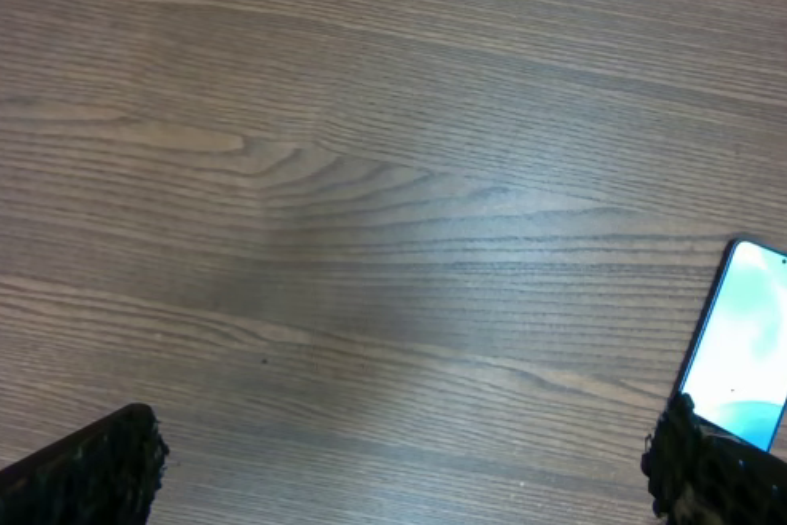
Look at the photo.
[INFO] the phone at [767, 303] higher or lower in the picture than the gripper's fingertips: Higher
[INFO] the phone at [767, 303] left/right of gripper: Right
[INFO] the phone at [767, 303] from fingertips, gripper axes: Right: 24.8 cm / down: 12.0 cm / forward: 23.9 cm
